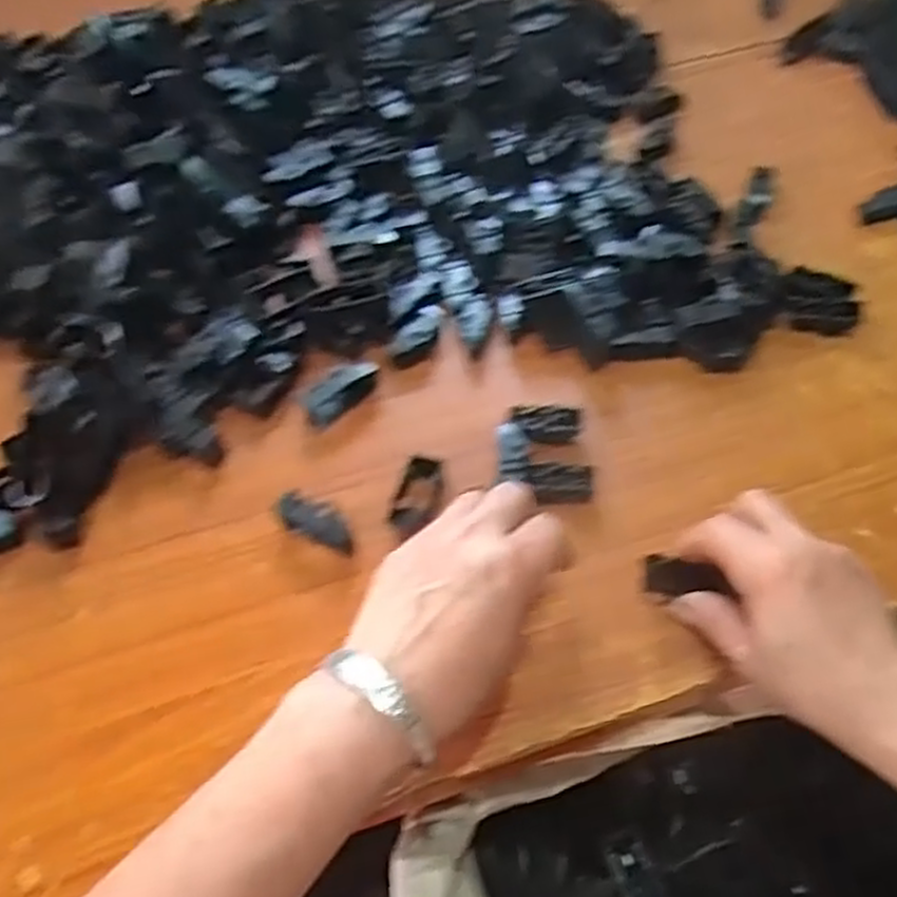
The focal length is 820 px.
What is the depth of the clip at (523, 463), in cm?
48.6
